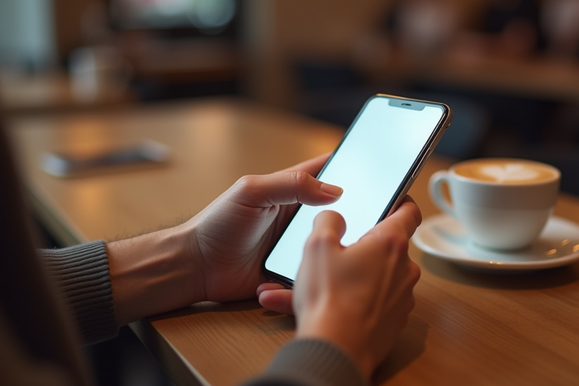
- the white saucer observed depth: 71.6cm
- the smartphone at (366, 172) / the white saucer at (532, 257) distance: 13.9cm
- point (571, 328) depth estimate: 62.5cm
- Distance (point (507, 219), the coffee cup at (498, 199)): 1.6cm
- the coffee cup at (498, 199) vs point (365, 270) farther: The coffee cup at (498, 199)
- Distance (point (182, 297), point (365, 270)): 15.3cm
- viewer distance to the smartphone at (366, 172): 68.1cm
